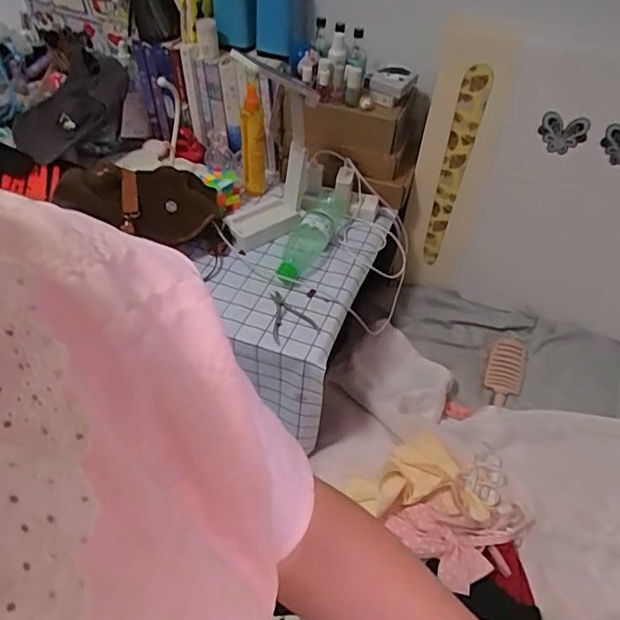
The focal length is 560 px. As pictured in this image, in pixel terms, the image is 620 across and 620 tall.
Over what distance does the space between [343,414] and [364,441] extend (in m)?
0.077

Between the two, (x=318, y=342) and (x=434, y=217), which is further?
(x=434, y=217)

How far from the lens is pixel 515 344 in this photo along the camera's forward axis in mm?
1152

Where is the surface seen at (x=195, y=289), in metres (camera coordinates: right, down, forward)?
(-0.051, -0.009, 0.250)

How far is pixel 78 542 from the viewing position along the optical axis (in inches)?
6.15

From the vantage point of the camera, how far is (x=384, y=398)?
1041mm

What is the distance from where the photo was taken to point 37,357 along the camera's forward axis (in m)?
0.180

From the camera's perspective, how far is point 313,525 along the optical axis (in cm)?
37.2

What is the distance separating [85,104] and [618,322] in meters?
1.359

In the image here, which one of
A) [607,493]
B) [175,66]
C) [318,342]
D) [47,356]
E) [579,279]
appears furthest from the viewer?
[579,279]

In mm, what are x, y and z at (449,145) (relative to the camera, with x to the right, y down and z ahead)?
(264, -312, 1057)

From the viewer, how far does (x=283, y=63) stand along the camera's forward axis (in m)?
1.030

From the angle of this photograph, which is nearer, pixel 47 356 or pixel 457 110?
pixel 47 356

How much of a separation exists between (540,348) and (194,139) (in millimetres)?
823

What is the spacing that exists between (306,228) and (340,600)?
716mm

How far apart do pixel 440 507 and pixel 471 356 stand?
33.6 centimetres

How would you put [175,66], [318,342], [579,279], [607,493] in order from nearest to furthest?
1. [318,342]
2. [607,493]
3. [175,66]
4. [579,279]

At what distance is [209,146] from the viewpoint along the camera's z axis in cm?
112.4

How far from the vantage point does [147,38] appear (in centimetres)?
101.8

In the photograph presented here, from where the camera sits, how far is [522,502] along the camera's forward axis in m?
0.930

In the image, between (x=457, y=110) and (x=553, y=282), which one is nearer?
(x=457, y=110)

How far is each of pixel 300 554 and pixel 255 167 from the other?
813 mm

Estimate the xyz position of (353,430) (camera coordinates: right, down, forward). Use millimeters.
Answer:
(82, 226, 1045)
